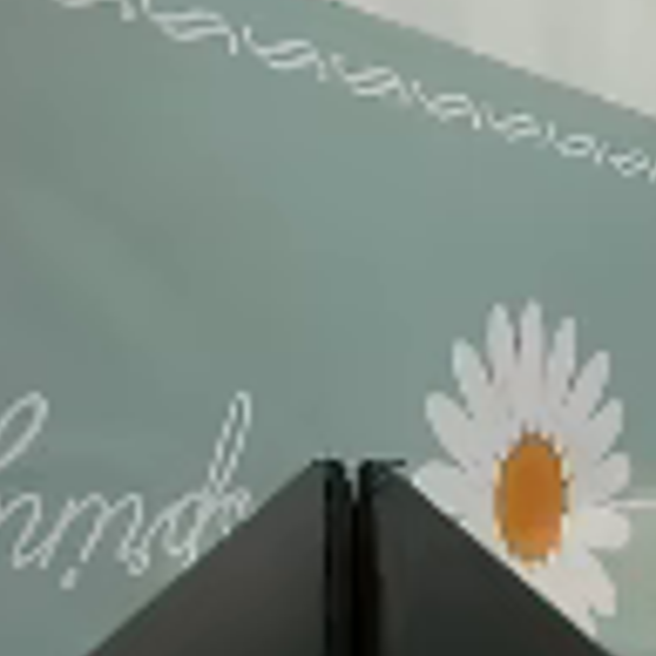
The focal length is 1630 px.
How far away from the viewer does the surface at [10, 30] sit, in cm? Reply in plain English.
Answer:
35.0cm.
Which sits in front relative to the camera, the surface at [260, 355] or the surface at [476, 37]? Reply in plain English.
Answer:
That would be the surface at [260, 355].
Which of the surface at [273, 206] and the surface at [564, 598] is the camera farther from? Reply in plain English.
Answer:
The surface at [564, 598] is the more distant one.
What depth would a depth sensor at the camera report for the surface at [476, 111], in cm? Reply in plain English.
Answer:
About 48.1cm.
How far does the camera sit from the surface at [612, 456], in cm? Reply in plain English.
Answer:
The camera is 53.5cm from the surface at [612, 456].
